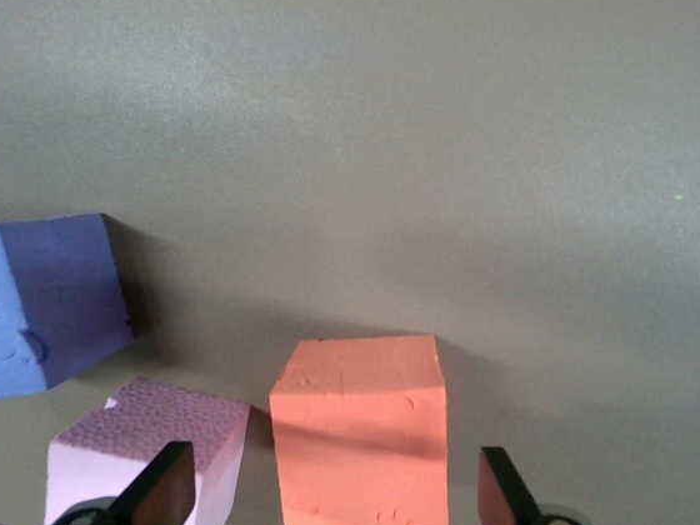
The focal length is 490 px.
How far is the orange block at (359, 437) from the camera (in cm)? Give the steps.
Real span ≈ 6.0 cm
Edges: (275, 439), (445, 435)
Span in the image = sqrt((445 - 275)^2 + (439 - 435)^2) = 170 px
Distance from the camera = focal length * real span / span in the image = 490 * 6.0 / 170 = 17.3 cm
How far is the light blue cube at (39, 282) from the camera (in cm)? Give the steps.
Real span ≈ 6.1 cm
Edges: (33, 222), (50, 386)
Span in the image = sqrt((50 - 33)^2 + (386 - 222)^2) = 165 px
Distance from the camera = focal length * real span / span in the image = 490 * 6.1 / 165 = 18.1 cm
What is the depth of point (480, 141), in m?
0.20
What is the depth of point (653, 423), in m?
0.22
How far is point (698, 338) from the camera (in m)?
0.21
